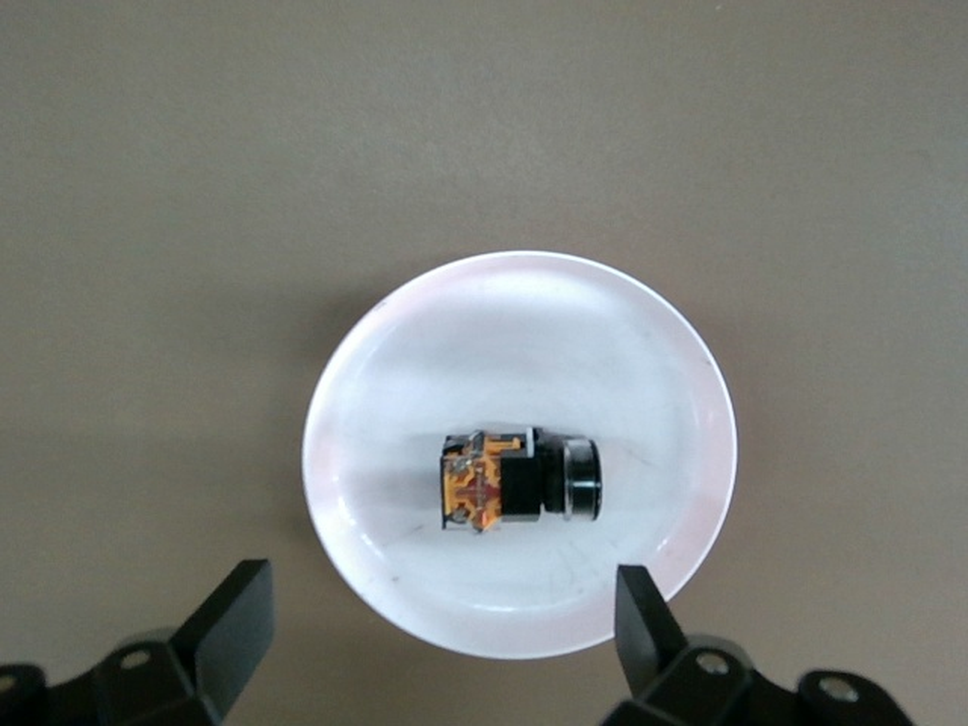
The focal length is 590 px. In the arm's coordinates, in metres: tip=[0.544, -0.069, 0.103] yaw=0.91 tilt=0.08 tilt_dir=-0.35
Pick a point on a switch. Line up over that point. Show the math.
Switch: pixel (515, 484)
Spot straight below the gripper: (454, 474)
Offset right in the image ≈ 0.024 m
Offset up in the image ≈ -0.004 m
Image right, in the arm's axes = (cos(yaw), sin(yaw)) = (cos(0.91), sin(0.91)) = (0.614, 0.790)
Image up, in the arm's axes = (-sin(yaw), cos(yaw)) = (-0.790, 0.614)
Move = offset right * image right + offset up * image up = 0.024 * (0.614, 0.790) + (-0.004) * (-0.790, 0.614) = (0.018, 0.017) m
Goal = tip + move = (0.544, -0.069) + (0.018, 0.017) = (0.562, -0.052) m
Distance to move = sqrt(0.018^2 + 0.017^2) = 0.025 m
Lined up before the move (within 0.02 m)? 0.025 >= 0.02, so no
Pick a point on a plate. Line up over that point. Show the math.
Plate: pixel (664, 363)
Spot straight below the gripper: (454, 474)
Offset right in the image ≈ 0.092 m
Offset up in the image ≈ 0.041 m
Image right, in the arm's axes = (cos(yaw), sin(yaw)) = (cos(0.91), sin(0.91)) = (0.614, 0.790)
Image up, in the arm's axes = (-sin(yaw), cos(yaw)) = (-0.790, 0.614)
Move = offset right * image right + offset up * image up = 0.092 * (0.614, 0.790) + 0.041 * (-0.790, 0.614) = (0.024, 0.098) m
Goal = tip + move = (0.544, -0.069) + (0.024, 0.098) = (0.568, 0.029) m
Distance to move = sqrt(0.024^2 + 0.098^2) = 0.101 m
Lined up before the move (within 0.02 m)? 0.101 >= 0.02, so no
